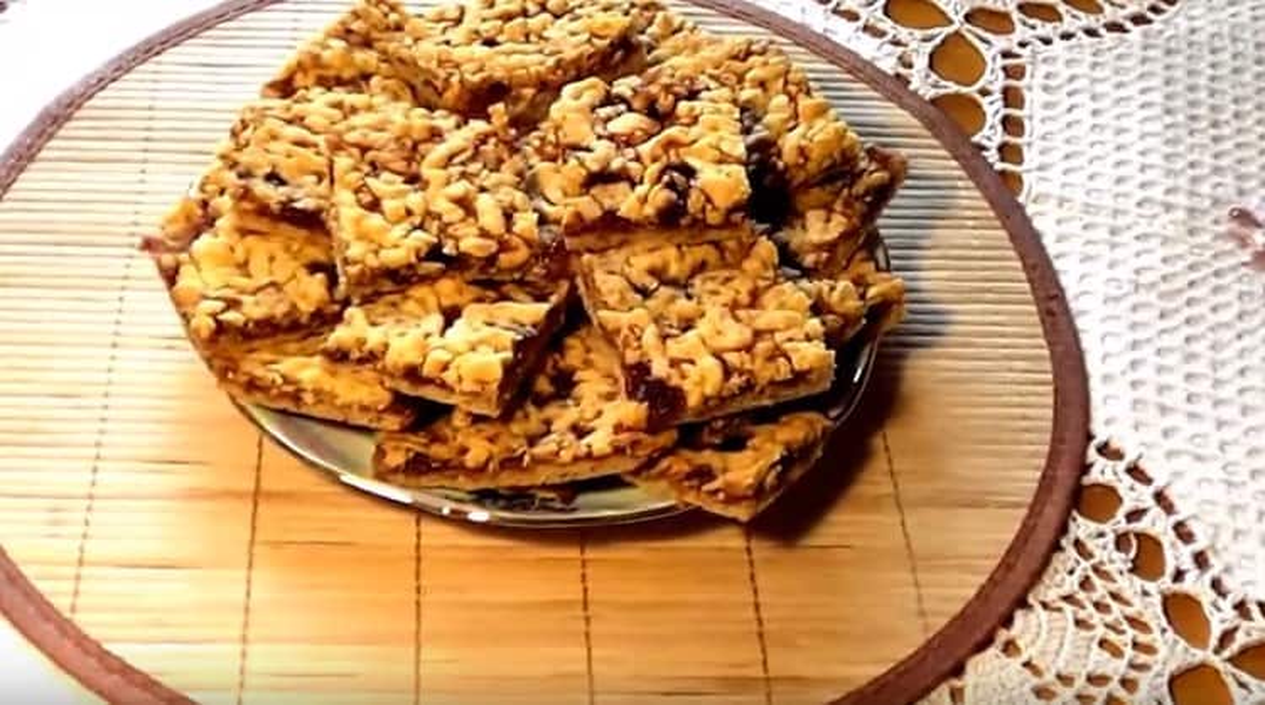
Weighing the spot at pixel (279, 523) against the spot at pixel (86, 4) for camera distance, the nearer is the spot at pixel (279, 523).
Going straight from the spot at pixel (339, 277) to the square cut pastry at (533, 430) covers 0.06 metres.
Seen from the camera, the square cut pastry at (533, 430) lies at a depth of 0.69 metres.
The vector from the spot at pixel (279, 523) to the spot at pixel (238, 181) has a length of 0.09 metres.
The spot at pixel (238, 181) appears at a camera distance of 0.71 metres.
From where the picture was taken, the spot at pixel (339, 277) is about 0.70 metres away.
